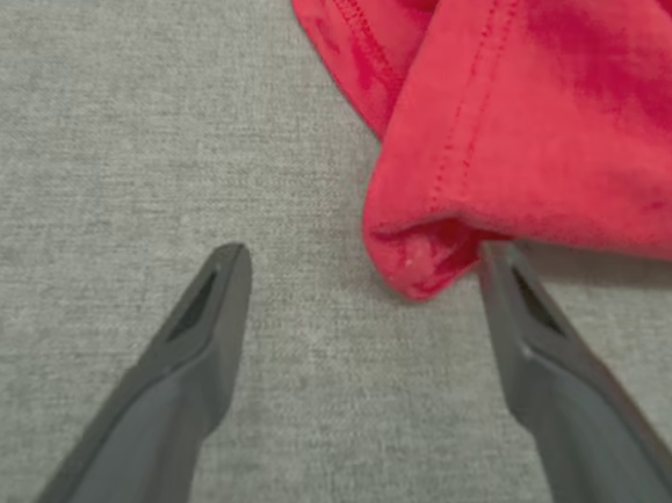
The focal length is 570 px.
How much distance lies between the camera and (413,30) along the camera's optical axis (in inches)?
6.25

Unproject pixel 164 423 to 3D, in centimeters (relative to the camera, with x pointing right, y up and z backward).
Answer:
(-2.1, -2.1, -7.2)

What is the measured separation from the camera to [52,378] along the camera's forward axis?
110 millimetres

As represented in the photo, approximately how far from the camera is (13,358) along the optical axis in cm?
11.1

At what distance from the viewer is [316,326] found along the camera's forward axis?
0.387 feet

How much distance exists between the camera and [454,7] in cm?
12.5

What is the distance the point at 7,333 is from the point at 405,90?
0.092 m

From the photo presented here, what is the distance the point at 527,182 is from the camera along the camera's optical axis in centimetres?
10.7

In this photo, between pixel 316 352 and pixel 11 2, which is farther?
pixel 11 2

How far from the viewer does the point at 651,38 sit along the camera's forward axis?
0.359ft

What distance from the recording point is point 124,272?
0.121 meters

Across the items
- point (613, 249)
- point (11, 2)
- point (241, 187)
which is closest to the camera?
point (613, 249)

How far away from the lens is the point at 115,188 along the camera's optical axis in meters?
0.130

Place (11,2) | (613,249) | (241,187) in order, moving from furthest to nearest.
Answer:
1. (11,2)
2. (241,187)
3. (613,249)

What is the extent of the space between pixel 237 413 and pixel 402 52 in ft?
0.338

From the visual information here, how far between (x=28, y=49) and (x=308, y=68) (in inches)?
2.88

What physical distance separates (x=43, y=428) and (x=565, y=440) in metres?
0.088

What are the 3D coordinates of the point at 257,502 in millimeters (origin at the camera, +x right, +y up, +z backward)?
(-14, -44, -103)

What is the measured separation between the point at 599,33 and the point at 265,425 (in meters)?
0.105

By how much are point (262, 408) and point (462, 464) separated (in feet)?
0.129

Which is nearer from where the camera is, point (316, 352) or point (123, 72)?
point (316, 352)

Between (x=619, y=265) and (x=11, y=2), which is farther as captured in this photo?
(x=11, y=2)

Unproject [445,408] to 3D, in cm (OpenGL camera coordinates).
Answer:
(2.2, -3.1, -11.2)
